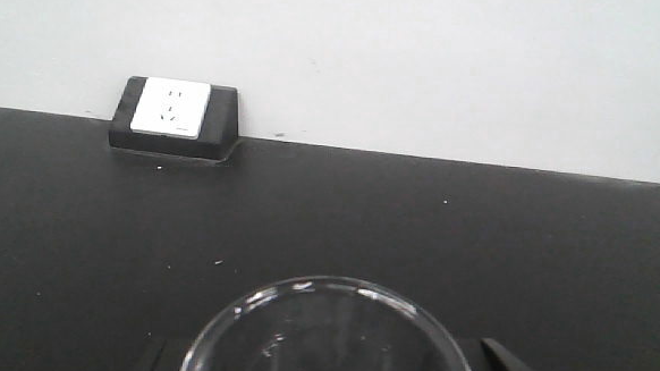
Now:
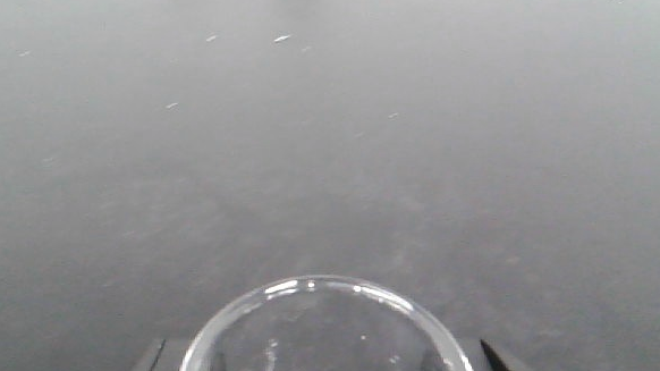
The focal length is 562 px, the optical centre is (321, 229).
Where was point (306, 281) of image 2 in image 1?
moved
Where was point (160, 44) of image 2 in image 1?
[134, 265]
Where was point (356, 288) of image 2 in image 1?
moved
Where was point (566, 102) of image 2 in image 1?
hidden
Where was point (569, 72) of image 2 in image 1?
[408, 272]
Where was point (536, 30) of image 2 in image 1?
[391, 234]
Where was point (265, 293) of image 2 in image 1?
moved
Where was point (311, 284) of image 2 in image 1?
moved
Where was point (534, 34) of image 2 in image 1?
[389, 238]
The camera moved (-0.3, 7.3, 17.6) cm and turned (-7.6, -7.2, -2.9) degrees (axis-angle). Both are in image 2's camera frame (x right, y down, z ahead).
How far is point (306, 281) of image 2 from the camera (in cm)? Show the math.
In image 1: it moved, so can't triangulate
Depth by eye ≈ 11.8 cm
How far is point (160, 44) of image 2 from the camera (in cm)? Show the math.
In image 1: (134, 265)
Lens distortion: small
With the camera's turn undone = (134, 265) rotated by (7.6, 7.2, 2.9) degrees = (210, 183)
Shift in y = 183 - 44 = 139 px
Pixels from centre = 183 - 229 = -46 px
Depth = (focal length * move down - pixels from centre * move ahead) / shift = (562 * 7.3 - (-46) * 17.6) / 139 = (4102.6 - (-809.6)) / 139 = 4912.2 / 139 = 35.3 cm
